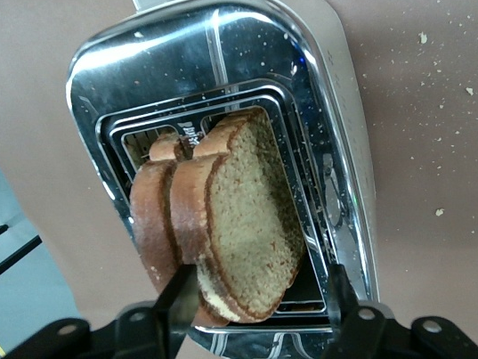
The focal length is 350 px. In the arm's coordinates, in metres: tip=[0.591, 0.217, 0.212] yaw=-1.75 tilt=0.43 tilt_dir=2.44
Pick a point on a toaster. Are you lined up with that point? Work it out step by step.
Toaster: at (190, 61)
Going straight down, the gripper lands at: (284, 216)
Error right in the image: about -0.042 m
Error up in the image: about 0.094 m
Image right, in the arm's axes = (cos(yaw), sin(yaw)) = (cos(-1.75), sin(-1.75)) = (-0.178, -0.984)
Image up, in the arm's axes = (-sin(yaw), cos(yaw)) = (0.984, -0.178)
Move = error right * image right + error up * image up = -0.042 * (-0.178, -0.984) + 0.094 * (0.984, -0.178) = (0.100, 0.025) m
New position = tip + move = (0.591, 0.217) + (0.100, 0.025) = (0.691, 0.242) m
Length of the move = sqrt(0.100^2 + 0.025^2) = 0.103 m
Lined up (within 0.02 m)? 0.103 >= 0.02, so no
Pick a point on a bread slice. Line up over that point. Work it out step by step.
Bread slice: at (233, 212)
Going straight down, the gripper lands at: (284, 216)
Error right in the image: about -0.017 m
Error up in the image: about 0.026 m
Image right, in the arm's axes = (cos(yaw), sin(yaw)) = (cos(-1.75), sin(-1.75)) = (-0.178, -0.984)
Image up, in the arm's axes = (-sin(yaw), cos(yaw)) = (0.984, -0.178)
Move = error right * image right + error up * image up = -0.017 * (-0.178, -0.984) + 0.026 * (0.984, -0.178) = (0.029, 0.012) m
New position = tip + move = (0.591, 0.217) + (0.029, 0.012) = (0.620, 0.229) m
Length of the move = sqrt(0.029^2 + 0.012^2) = 0.031 m
Lined up already (within 0.02 m)? 0.031 >= 0.02, so no
